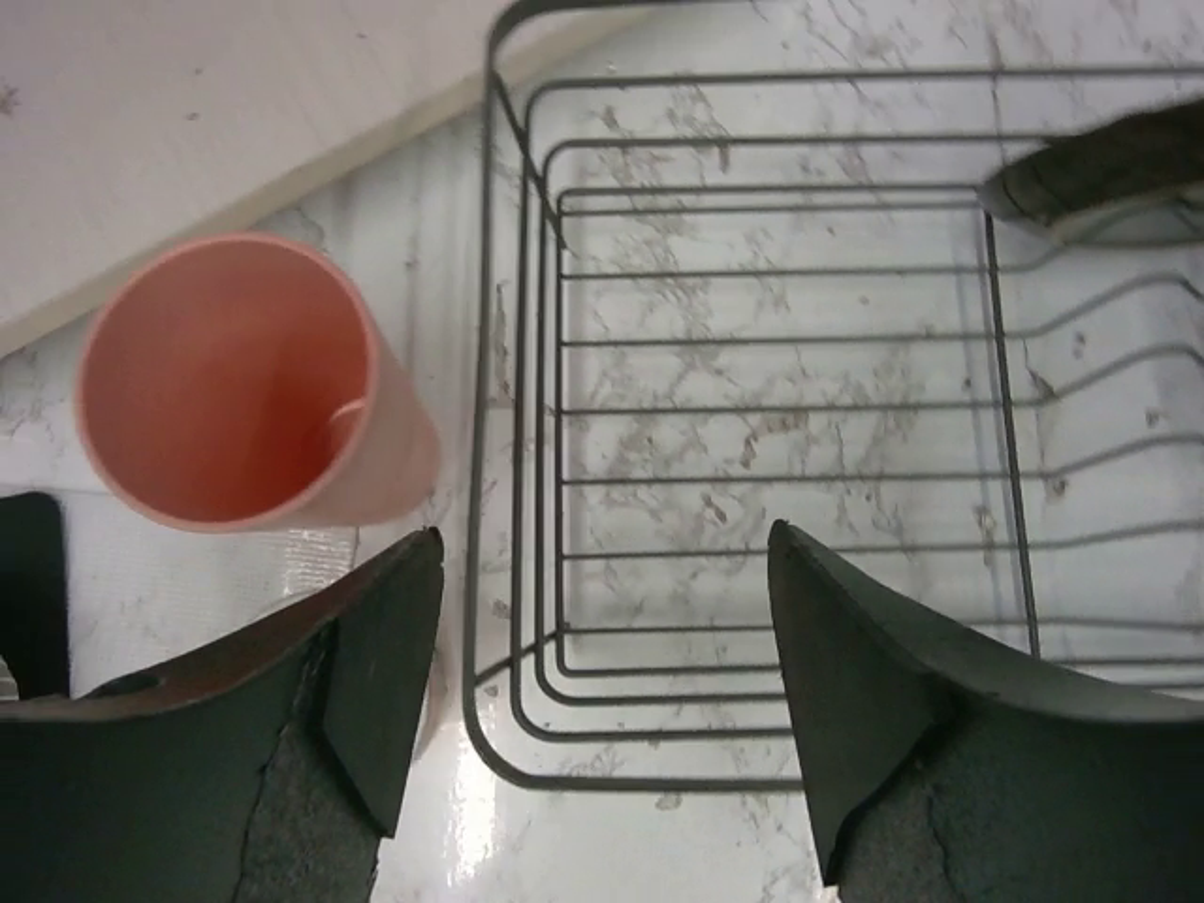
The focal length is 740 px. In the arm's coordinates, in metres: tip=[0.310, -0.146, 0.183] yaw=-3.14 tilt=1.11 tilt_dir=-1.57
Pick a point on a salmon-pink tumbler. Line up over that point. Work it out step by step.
Salmon-pink tumbler: at (247, 386)
Where the gripper would land: (610, 591)
Offset right in the image ≈ -0.134 m
Offset up in the image ≈ 0.071 m
Image right, in the arm's axes = (cos(yaw), sin(yaw)) = (cos(-3.14), sin(-3.14)) = (-1.000, -0.002)
Image up, in the arm's axes = (-sin(yaw), cos(yaw)) = (0.002, -1.000)
Move = offset right × image right + offset up × image up = -0.134 × (-1.000, -0.002) + 0.071 × (0.002, -1.000) = (0.134, -0.071) m
New position = tip + move = (0.310, -0.146) + (0.134, -0.071) = (0.444, -0.217) m
Distance to move = √(0.134² + (-0.071)²) = 0.152 m
Already lined up (within 0.02 m)? 0.152 ≥ 0.02, so no
